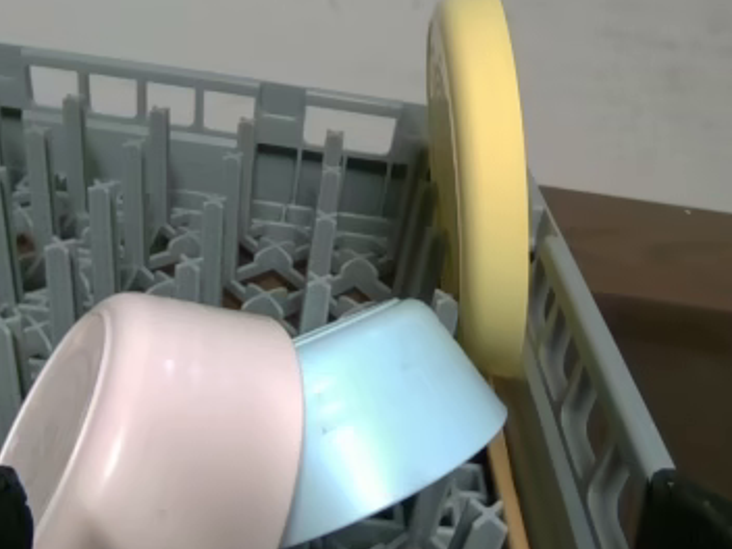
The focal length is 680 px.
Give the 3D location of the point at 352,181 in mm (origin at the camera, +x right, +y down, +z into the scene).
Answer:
(-11, -66, 485)

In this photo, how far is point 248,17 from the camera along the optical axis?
21.79 inches

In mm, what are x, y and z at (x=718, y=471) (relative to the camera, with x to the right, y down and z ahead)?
(177, 99, 350)

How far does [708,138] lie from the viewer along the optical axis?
606mm

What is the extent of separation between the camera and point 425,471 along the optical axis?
0.183 m

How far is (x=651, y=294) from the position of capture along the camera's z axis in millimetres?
494

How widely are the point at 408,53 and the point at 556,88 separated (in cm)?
13.0

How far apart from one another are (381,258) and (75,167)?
206mm

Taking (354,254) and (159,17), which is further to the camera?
(159,17)

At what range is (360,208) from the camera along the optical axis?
1.608 feet

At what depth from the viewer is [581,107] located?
0.592 meters

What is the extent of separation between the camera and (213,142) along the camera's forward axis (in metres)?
0.465

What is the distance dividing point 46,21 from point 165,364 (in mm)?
507

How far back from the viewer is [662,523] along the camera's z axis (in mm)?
91

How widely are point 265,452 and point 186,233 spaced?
1.036 ft

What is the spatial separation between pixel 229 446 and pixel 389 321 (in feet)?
0.214

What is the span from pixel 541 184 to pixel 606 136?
0.068m

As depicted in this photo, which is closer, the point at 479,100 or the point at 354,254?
the point at 479,100

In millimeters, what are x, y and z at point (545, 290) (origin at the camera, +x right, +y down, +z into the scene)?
(81, 7, 311)

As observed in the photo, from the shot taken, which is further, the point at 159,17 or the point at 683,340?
the point at 159,17

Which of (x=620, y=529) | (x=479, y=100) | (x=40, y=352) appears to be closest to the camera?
(x=620, y=529)

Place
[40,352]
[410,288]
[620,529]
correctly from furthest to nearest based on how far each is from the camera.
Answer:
1. [410,288]
2. [40,352]
3. [620,529]

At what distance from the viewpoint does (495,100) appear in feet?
0.814
